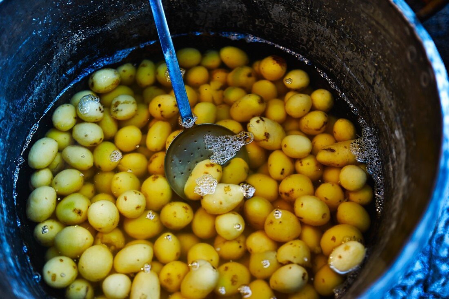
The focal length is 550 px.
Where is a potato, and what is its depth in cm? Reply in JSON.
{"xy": [223, 199], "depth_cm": 80.7}
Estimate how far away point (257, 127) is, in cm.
87.3
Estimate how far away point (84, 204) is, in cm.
83.4
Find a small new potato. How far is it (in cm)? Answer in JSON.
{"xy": [289, 279], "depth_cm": 74.9}
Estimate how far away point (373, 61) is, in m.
0.810
